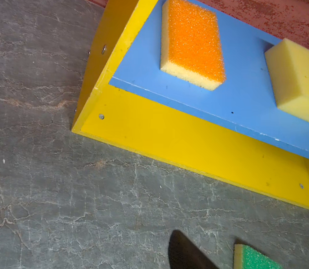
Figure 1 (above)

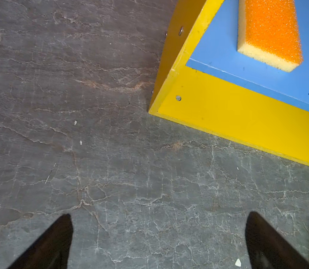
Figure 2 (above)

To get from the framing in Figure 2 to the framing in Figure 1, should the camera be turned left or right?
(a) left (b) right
b

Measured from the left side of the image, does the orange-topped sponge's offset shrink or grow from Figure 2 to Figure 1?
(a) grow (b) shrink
b

